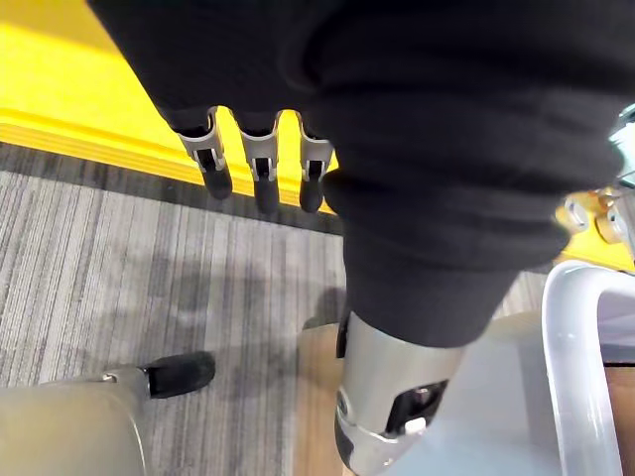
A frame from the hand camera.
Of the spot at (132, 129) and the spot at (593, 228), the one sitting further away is the spot at (593, 228).
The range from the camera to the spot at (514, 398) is 23.7 cm.
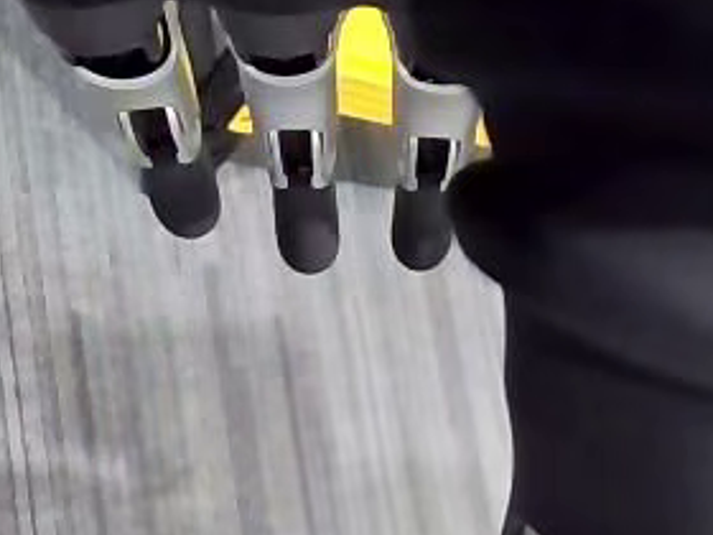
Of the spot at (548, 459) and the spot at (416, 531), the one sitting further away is the spot at (416, 531).
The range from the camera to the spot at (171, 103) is 15.7 cm.
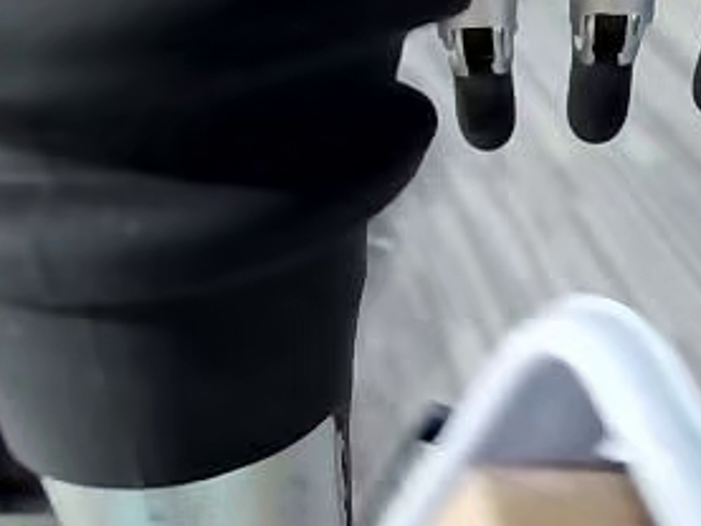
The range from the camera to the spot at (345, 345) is 7.3 cm.
